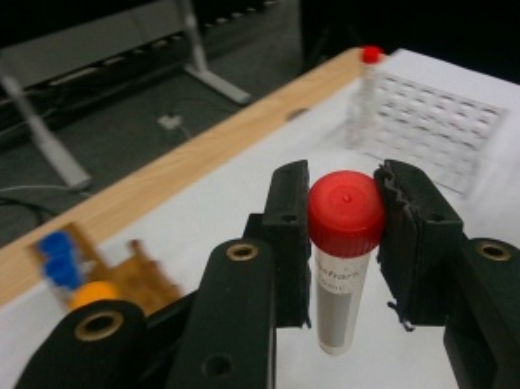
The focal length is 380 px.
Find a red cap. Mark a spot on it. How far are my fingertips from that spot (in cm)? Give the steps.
Where the fingertips would meet: at (341, 206), depth ≈ 11.4 cm
Red cap: at (346, 207), depth ≈ 9.0 cm
Ahead = object depth - fingertip depth = 9.0 - 11.4 = -2.4 cm
Right of the fingertips ≈ -0.1 cm
Down from the fingertips ≈ -0.1 cm
Total distance = sqrt(ahead^2 + right^2 + down^2) = sqrt((-2.4)^2 + (-0.1)^2 + (-0.1)^2) = 2.4 cm
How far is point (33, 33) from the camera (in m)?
1.416
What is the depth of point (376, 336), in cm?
30.4
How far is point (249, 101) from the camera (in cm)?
170.8
